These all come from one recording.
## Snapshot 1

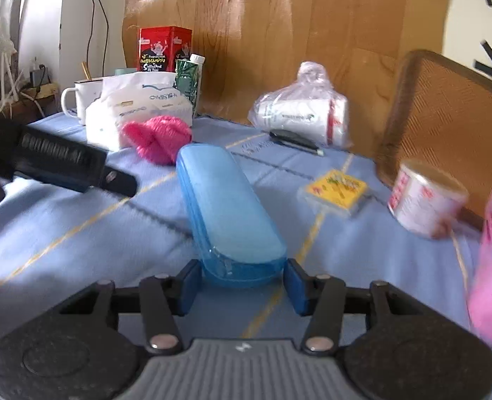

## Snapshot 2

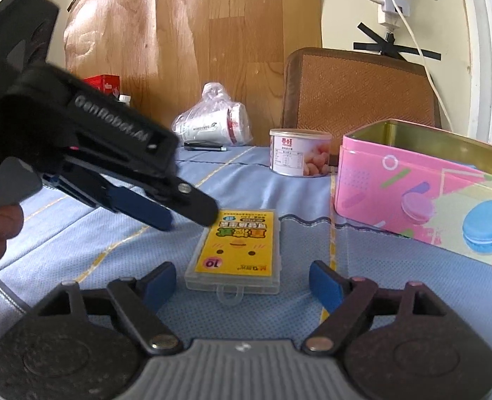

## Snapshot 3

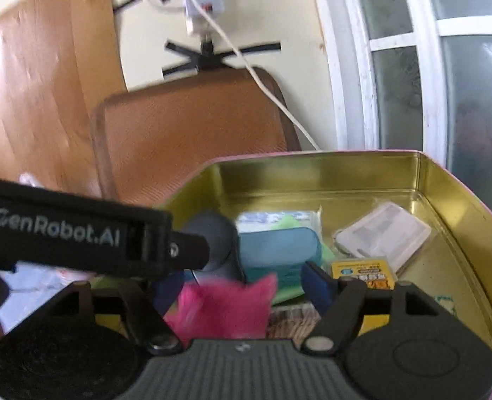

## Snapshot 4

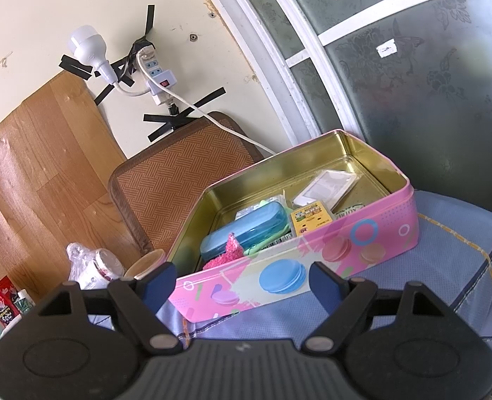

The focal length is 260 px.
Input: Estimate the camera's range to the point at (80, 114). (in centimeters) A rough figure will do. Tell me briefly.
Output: Depth: 53 cm.
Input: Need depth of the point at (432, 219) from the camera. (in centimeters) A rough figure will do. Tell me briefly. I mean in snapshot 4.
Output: Depth: 24 cm.
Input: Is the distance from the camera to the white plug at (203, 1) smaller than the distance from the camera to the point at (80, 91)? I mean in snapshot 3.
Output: Yes.
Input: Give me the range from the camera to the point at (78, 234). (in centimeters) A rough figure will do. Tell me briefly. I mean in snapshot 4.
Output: 58 cm or so.
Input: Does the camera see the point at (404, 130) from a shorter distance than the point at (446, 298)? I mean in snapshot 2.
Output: No.
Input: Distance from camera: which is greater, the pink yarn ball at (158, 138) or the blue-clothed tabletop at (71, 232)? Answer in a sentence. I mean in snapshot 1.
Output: The pink yarn ball is the more distant one.
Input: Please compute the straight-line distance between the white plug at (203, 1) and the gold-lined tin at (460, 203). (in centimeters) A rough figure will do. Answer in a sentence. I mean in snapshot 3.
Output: I get 45 cm.
